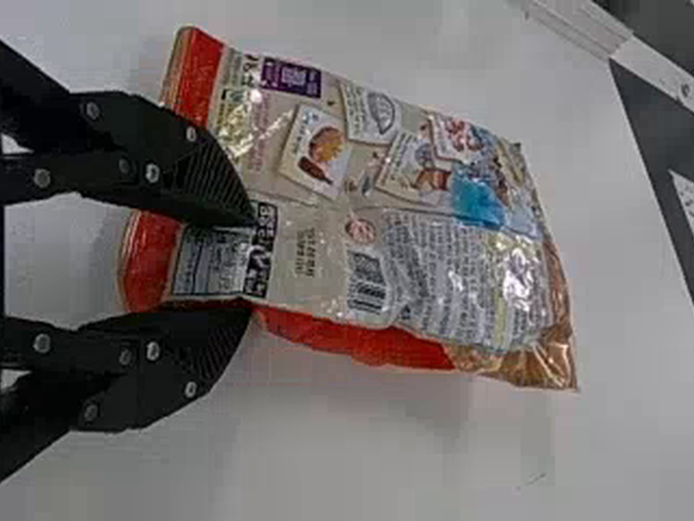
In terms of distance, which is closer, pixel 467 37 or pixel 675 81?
pixel 467 37

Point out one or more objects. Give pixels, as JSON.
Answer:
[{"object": "snack bag", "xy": [408, 233]}]

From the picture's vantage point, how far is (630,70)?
2.75 m

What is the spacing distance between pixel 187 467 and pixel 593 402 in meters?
0.24

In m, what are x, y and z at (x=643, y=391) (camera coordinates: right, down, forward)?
(0.206, 0.092, 0.307)

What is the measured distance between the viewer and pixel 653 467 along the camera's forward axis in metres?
0.28

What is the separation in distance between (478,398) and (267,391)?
0.11 meters

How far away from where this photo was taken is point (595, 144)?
1.472 ft

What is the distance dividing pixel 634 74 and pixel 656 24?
1.24 m

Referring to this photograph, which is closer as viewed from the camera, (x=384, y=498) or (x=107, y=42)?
(x=384, y=498)

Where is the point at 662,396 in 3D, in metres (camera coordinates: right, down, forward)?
(0.226, 0.098, 0.314)

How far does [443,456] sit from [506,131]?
0.913 ft

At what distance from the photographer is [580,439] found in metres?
0.27

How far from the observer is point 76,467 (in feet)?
0.56

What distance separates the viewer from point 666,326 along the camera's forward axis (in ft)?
1.16

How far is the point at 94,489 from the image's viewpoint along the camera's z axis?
0.17m

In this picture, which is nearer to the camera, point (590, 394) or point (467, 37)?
point (590, 394)

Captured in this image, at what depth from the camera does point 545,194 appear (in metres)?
0.37
